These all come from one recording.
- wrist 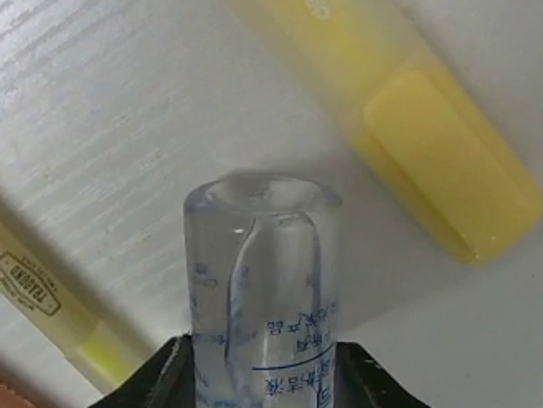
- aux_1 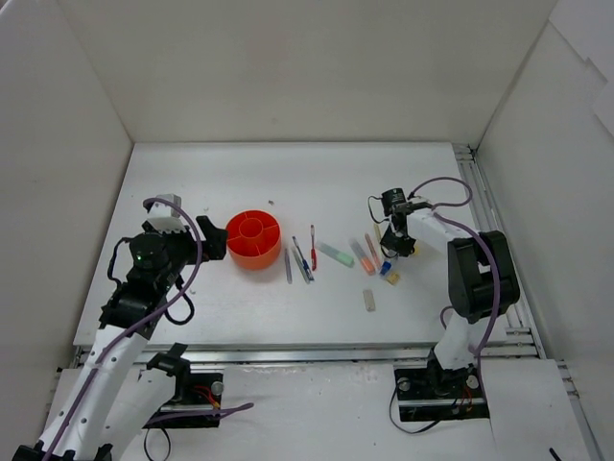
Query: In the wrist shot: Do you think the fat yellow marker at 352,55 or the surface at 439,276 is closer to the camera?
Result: the fat yellow marker at 352,55
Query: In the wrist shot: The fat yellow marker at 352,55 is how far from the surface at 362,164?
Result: 0.027 m
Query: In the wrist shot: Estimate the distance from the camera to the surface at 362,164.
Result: 0.144 m
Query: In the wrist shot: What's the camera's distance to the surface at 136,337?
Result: 0.154 m
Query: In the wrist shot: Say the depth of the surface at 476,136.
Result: 0.128 m
